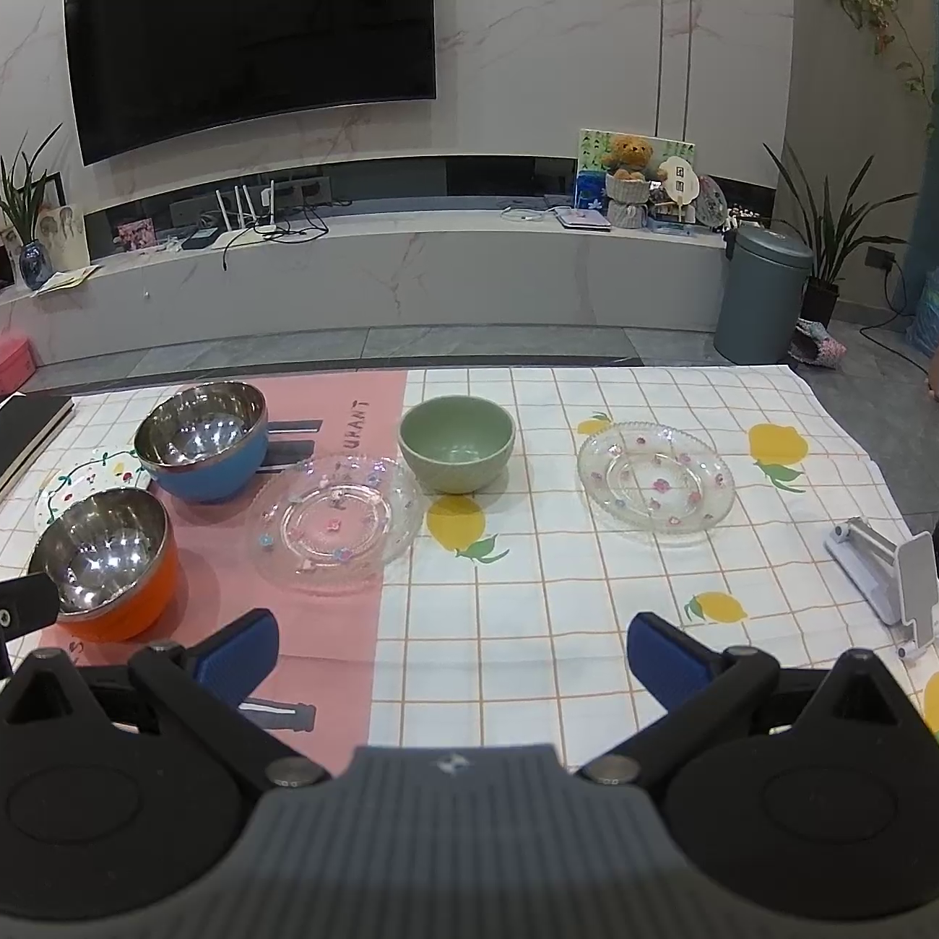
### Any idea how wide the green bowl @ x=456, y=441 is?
approximately 9.9 centimeters

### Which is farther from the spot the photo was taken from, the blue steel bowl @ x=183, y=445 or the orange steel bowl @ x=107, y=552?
the blue steel bowl

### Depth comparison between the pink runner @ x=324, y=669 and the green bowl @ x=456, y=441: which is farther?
the green bowl

